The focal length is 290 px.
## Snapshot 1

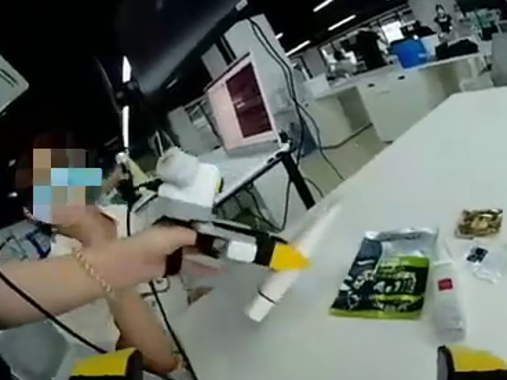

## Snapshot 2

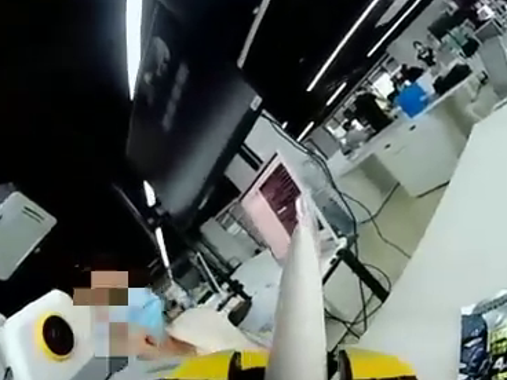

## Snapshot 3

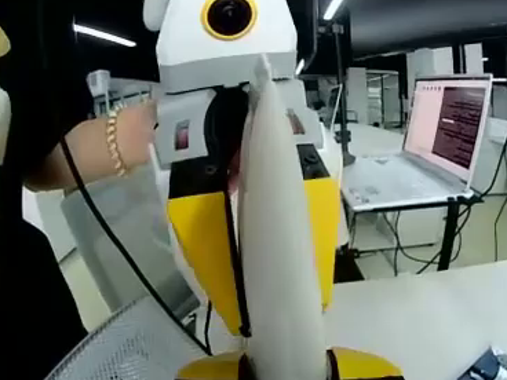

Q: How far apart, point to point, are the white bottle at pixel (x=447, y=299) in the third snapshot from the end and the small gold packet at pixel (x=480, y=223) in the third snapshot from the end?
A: About 15.7 cm apart.
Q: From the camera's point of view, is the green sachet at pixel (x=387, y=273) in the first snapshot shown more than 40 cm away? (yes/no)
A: No.
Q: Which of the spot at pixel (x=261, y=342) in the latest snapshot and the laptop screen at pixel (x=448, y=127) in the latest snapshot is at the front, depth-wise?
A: It's the spot at pixel (x=261, y=342) in the latest snapshot.
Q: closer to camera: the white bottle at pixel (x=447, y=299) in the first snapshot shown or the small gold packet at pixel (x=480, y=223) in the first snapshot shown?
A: That's the white bottle.
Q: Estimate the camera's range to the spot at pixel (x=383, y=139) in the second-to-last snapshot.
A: 293.0 cm from the camera.
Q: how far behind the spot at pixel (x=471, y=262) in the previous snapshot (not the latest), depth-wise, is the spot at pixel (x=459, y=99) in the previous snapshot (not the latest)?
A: It's 189.5 cm farther away.
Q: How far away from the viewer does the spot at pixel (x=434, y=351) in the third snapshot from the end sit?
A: It's 19.5 cm away.
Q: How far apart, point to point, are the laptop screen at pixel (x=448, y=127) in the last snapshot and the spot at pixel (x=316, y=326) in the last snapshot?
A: They're about 64.6 cm apart.
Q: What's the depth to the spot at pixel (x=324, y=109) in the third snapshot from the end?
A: The spot at pixel (x=324, y=109) in the third snapshot from the end sits about 363.4 cm away.
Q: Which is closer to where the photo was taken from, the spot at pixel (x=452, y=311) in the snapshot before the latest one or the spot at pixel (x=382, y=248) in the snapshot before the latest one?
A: It looks like the spot at pixel (x=452, y=311) in the snapshot before the latest one is nearer.
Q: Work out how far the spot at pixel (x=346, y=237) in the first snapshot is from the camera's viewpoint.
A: The spot at pixel (x=346, y=237) in the first snapshot sits about 45.2 cm away.
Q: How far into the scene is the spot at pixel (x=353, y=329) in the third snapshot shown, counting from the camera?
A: The spot at pixel (x=353, y=329) in the third snapshot shown sits about 35.6 cm away.
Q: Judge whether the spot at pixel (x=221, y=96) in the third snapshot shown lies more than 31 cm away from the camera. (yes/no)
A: No.
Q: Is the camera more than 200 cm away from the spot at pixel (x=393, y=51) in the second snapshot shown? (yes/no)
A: Yes.
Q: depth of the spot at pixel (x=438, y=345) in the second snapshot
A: About 29.0 cm from the camera.
